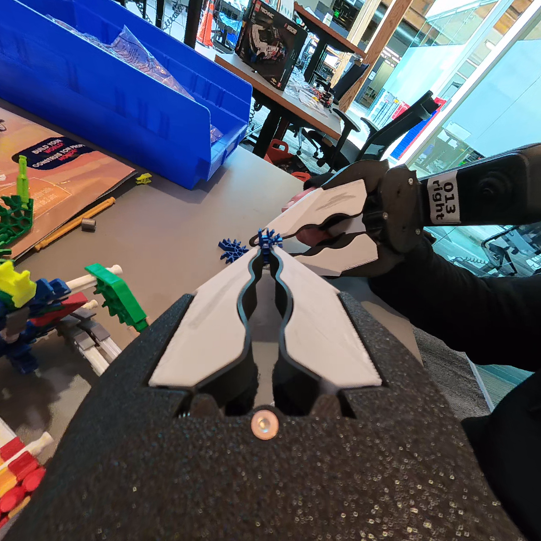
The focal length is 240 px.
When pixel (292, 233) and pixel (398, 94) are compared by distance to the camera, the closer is pixel (292, 233).
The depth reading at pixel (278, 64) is 129 cm.
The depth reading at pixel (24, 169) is 17 cm.
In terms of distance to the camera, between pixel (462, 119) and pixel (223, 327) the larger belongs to pixel (462, 119).
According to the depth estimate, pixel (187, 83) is 39 cm from the camera.
